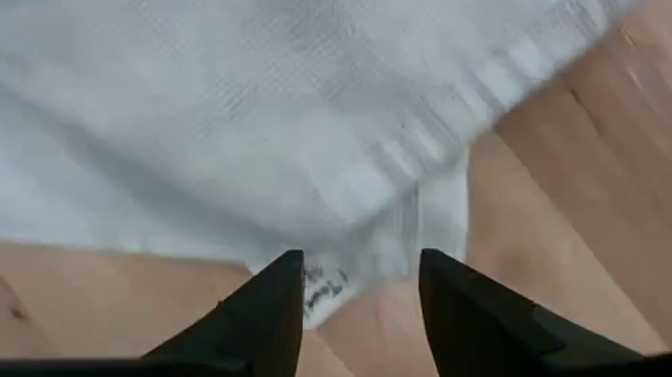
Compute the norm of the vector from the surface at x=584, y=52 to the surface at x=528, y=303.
~3.5 in
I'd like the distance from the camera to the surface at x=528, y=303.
~3.0 in
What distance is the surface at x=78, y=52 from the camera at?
~5.7 in
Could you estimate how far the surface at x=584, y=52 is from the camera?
~5.0 in
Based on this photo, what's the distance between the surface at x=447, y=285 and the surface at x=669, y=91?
~3.8 in
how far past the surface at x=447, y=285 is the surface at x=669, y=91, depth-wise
~1.6 in
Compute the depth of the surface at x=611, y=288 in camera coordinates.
~5.5 in
